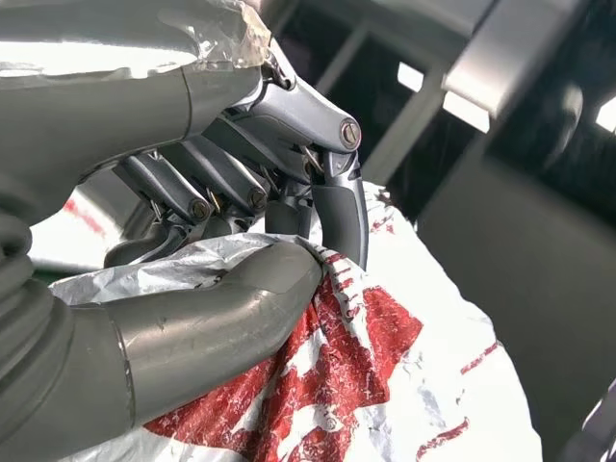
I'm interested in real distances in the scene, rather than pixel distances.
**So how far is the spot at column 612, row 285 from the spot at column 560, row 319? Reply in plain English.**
The distance from the spot at column 612, row 285 to the spot at column 560, row 319 is 3.4 centimetres.

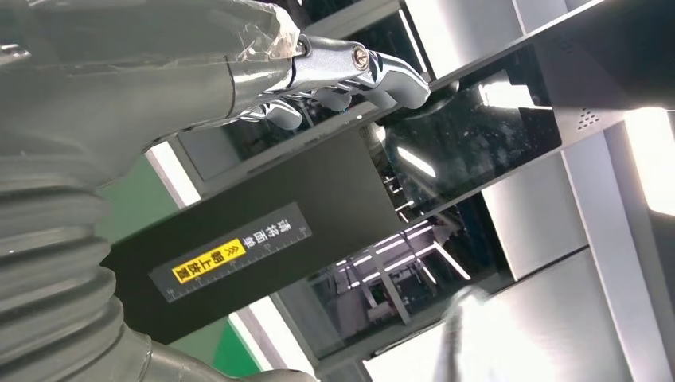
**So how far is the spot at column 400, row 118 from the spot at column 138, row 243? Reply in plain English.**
The distance from the spot at column 400, row 118 to the spot at column 138, row 243 is 34.1 centimetres.

